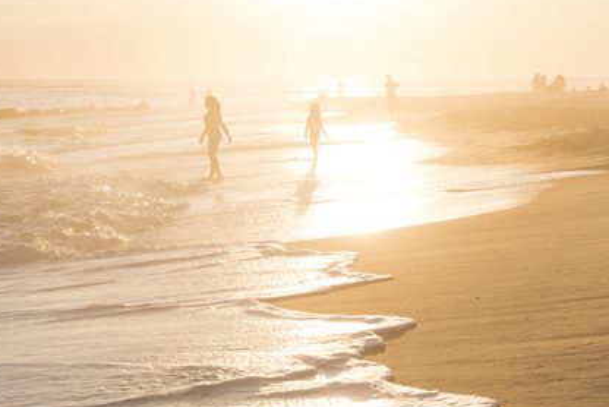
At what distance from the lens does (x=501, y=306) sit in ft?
24.1

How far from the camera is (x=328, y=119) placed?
50819mm

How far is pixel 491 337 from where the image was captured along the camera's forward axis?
655cm

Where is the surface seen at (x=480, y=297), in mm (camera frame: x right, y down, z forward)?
(1341, 725, 7692)

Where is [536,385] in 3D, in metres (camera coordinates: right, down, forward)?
(1.24, 0.98, 5.43)

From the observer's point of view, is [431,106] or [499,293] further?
[431,106]

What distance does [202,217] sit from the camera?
15372 mm

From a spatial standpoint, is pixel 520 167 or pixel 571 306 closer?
pixel 571 306

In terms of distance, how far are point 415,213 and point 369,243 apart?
261 centimetres

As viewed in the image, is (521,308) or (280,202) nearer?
(521,308)

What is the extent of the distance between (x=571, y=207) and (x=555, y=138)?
11165 millimetres

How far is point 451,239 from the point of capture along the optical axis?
1093 centimetres

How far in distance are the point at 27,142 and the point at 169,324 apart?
33.6 meters

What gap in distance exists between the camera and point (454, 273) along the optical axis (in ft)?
29.0

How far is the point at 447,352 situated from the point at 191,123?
145 ft

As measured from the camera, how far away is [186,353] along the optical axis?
6.40m

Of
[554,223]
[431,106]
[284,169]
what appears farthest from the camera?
[431,106]

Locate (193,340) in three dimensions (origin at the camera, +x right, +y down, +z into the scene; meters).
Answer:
(-0.77, 0.95, 6.79)

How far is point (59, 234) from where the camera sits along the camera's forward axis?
13.2m

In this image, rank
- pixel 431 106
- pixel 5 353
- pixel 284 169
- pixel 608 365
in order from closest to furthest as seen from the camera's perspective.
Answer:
pixel 608 365 → pixel 5 353 → pixel 284 169 → pixel 431 106

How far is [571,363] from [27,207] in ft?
39.4

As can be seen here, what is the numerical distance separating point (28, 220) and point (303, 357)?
9.35m

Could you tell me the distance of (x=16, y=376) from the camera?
6010mm
